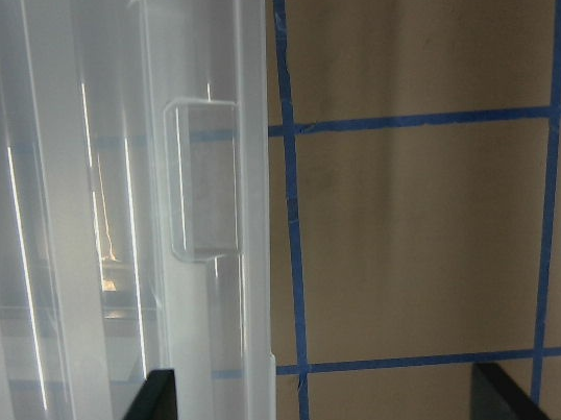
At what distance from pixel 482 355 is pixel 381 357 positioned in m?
0.101

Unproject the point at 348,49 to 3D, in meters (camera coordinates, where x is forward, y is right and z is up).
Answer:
(0.411, 0.058, 0.137)

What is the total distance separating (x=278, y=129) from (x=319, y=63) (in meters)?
0.067

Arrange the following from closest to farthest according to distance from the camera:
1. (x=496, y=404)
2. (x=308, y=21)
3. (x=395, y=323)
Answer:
(x=496, y=404) < (x=308, y=21) < (x=395, y=323)

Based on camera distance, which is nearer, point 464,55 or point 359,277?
point 464,55

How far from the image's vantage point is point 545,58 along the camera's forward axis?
0.413 metres

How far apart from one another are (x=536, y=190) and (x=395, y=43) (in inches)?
7.38

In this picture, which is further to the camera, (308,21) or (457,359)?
(457,359)

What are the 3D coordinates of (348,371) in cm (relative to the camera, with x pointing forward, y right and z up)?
(48.9, 6.9, -16.2)

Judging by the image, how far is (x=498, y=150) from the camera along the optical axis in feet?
1.422

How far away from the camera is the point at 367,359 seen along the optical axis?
48.6cm

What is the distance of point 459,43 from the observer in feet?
1.346

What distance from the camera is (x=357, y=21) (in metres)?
0.405

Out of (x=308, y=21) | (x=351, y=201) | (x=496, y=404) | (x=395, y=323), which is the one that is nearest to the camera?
(x=496, y=404)

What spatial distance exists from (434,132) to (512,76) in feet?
0.266

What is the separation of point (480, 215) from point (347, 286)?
0.140 metres

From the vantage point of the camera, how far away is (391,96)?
0.421 metres

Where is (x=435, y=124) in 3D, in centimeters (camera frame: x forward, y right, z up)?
(42.7, 13.7, 7.6)

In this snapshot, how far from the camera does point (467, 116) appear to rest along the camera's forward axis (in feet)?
1.397

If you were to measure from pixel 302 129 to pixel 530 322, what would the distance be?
0.294 meters

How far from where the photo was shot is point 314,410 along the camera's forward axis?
0.500 m

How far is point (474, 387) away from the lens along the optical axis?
0.469ft
